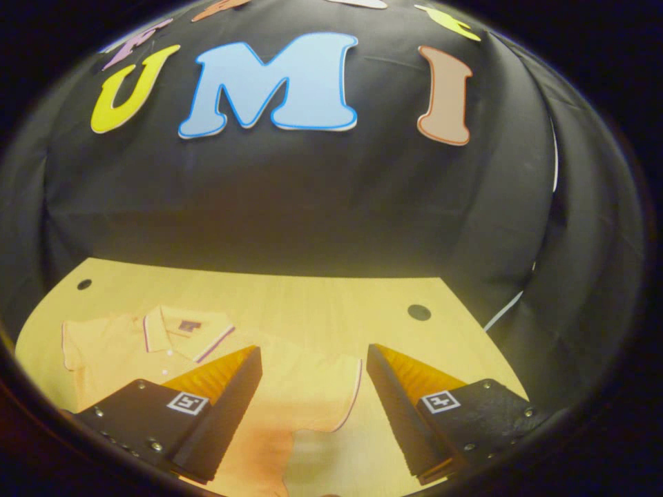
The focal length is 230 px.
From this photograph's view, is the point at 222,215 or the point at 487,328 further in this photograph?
the point at 487,328

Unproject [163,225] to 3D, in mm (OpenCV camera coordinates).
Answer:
(-421, -70, 435)

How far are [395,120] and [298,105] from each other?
0.612 ft

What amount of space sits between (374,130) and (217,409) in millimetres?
469

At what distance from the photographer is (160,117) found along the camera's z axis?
0.967 ft

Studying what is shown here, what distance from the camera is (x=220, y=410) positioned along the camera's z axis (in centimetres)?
6.0

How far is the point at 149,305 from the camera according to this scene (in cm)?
34.4

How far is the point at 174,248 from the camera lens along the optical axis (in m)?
0.472

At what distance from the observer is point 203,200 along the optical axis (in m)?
0.415

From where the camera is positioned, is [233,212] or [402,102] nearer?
[402,102]

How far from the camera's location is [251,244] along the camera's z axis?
0.484 metres

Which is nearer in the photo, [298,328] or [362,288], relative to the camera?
[298,328]

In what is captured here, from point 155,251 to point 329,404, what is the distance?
1.955ft

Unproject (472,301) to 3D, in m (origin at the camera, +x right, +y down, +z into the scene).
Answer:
(0.409, 0.167, 0.527)

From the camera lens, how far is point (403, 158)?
39.4 cm

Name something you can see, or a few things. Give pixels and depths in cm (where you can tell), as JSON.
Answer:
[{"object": "thin white cable", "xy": [507, 307]}, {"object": "yellow-orange polo shirt", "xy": [114, 345]}, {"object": "wooden table", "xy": [300, 304], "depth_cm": 43.9}]

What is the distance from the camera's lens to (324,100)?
0.324 meters

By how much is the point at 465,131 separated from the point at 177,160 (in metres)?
0.634
